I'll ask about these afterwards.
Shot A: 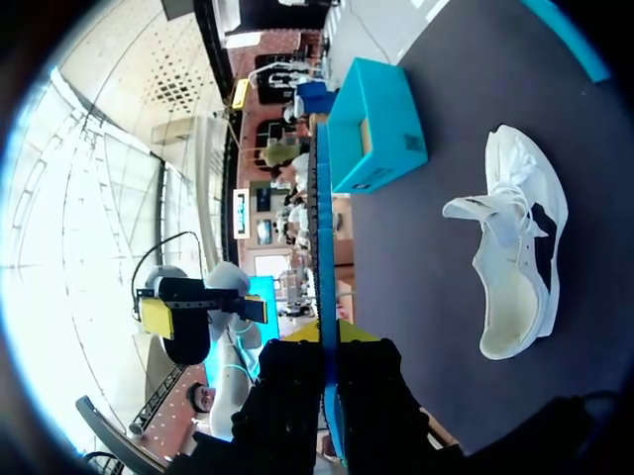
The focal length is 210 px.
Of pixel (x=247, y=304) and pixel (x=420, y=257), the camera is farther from pixel (x=420, y=257).
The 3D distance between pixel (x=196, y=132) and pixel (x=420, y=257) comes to 6550 mm.
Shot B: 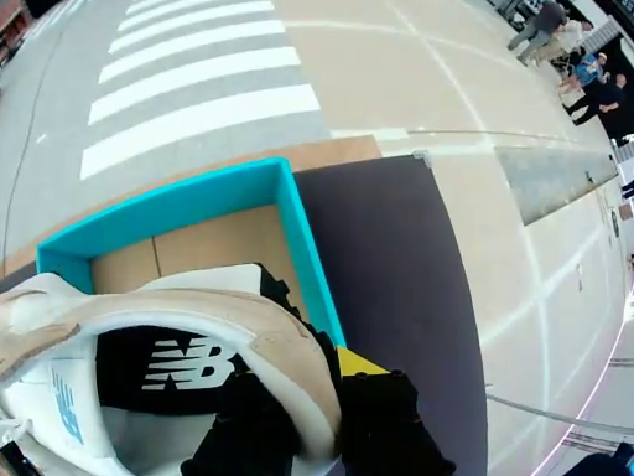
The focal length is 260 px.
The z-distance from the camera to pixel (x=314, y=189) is 435 mm.
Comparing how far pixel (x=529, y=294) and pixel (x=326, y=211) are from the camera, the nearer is pixel (x=326, y=211).
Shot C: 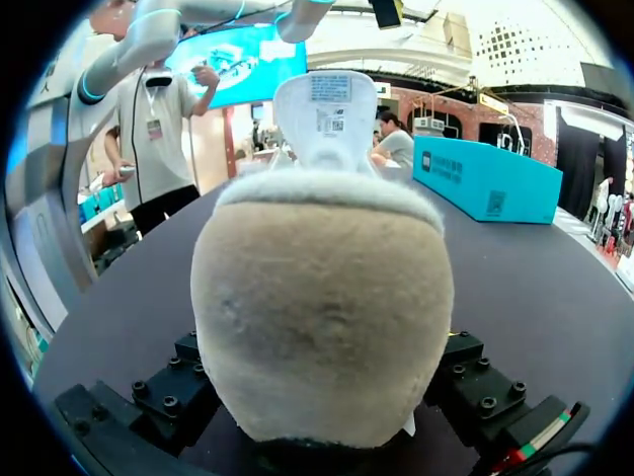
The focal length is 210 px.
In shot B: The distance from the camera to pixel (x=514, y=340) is 1335 mm.
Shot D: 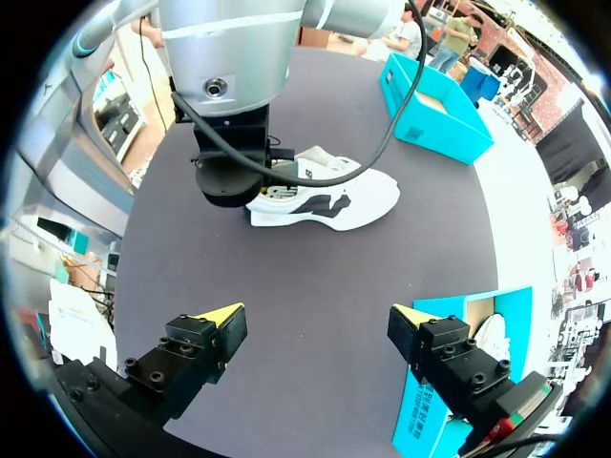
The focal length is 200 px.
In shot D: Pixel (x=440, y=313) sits 263 mm from the camera.
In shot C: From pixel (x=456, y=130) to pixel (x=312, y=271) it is 6816 mm.
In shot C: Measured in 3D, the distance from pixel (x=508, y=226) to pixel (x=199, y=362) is 462 mm.
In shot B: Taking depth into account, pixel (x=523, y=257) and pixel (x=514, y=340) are 610 mm apart.
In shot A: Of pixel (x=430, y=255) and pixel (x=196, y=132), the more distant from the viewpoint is pixel (x=196, y=132).
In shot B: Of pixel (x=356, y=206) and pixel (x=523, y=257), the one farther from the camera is pixel (x=523, y=257).
